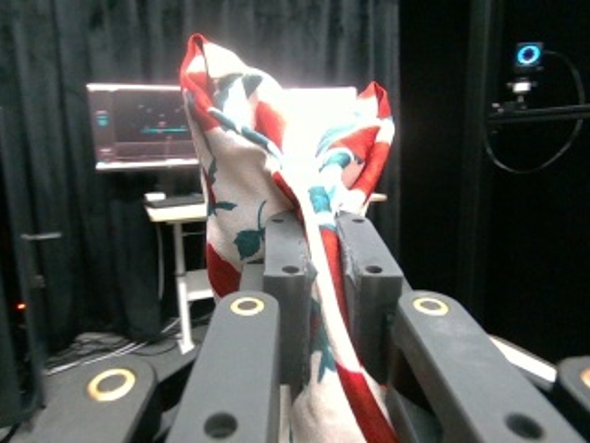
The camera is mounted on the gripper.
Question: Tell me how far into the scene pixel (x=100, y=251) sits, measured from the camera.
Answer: 1.83 meters

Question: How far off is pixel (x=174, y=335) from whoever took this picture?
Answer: 1.97 meters

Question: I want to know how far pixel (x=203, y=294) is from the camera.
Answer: 1.87 meters

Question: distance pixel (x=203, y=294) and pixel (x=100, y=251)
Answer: 0.52 meters

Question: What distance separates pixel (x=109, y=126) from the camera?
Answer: 1.55 meters

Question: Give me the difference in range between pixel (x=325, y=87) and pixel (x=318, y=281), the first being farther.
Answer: 2.09 meters

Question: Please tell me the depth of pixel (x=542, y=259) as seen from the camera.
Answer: 1.36 meters

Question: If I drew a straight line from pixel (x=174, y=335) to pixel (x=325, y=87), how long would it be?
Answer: 1.52 meters

